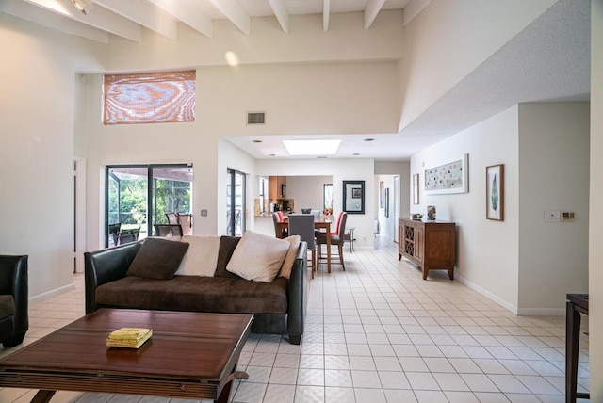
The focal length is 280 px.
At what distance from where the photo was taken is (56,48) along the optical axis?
3.69 metres

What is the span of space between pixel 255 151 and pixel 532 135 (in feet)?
15.5

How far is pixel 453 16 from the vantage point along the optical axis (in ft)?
8.72

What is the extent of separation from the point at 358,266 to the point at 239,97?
371 cm

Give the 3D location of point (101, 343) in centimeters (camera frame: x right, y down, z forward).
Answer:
(-114, 81, 158)

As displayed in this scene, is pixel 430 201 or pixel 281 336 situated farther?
pixel 430 201

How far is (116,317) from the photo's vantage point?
1.95 m

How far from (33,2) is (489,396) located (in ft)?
18.0

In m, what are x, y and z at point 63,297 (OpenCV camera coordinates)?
(-3.09, 1.24, 3.61)

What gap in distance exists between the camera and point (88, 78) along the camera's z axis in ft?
15.7

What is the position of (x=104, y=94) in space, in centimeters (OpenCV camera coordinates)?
(-343, -186, 482)

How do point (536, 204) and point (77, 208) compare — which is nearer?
point (536, 204)

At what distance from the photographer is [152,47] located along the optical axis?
4590 mm

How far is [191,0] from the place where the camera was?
390cm

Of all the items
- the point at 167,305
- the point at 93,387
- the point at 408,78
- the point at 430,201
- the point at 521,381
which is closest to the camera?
the point at 93,387

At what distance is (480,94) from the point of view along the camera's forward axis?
2.81 metres

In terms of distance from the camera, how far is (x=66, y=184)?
378cm

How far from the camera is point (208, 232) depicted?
4645mm

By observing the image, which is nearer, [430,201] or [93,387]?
[93,387]

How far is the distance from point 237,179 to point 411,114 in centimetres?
404

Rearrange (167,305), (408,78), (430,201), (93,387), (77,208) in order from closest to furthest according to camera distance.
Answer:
(93,387), (167,305), (408,78), (77,208), (430,201)

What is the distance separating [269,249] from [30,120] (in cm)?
335

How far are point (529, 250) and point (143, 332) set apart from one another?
3.74 metres
